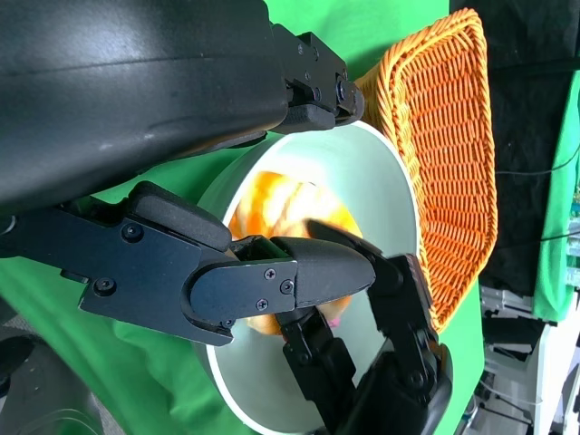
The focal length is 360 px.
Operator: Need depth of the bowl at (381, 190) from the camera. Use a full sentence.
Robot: The range from the camera to the bowl at (381, 190) is 28.9 cm.
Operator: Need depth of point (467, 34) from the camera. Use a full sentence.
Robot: The range from the camera to point (467, 34) is 35.2 cm.
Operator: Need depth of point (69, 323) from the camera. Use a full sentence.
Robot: The range from the camera to point (69, 323) is 22.0 cm.
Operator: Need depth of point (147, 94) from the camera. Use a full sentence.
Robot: The range from the camera to point (147, 94) is 6.3 cm.
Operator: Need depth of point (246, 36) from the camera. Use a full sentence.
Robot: The range from the camera to point (246, 36) is 8.3 cm.
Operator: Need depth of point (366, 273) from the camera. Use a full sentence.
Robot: The range from the camera to point (366, 273) is 12.0 cm.
